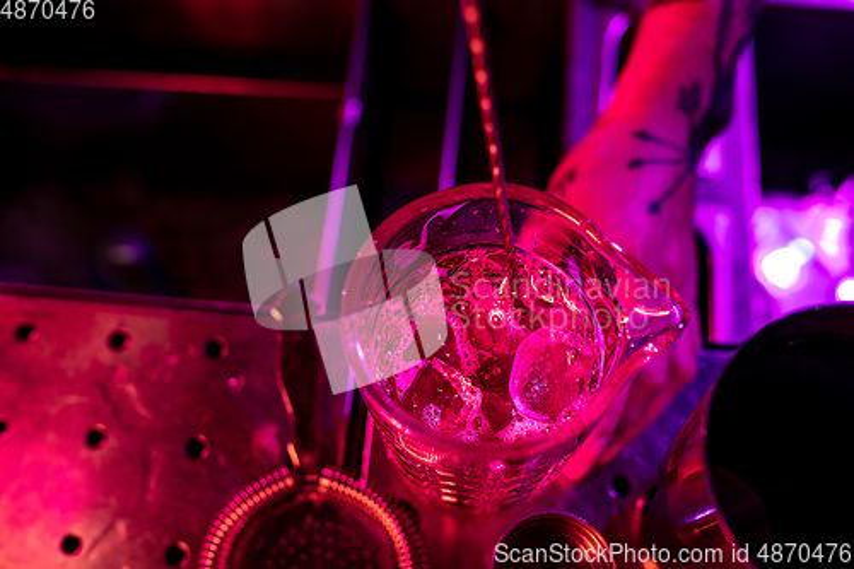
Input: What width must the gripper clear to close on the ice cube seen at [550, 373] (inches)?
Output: Approximately 1.2 inches.
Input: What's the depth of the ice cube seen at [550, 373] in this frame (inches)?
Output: About 8.3 inches.
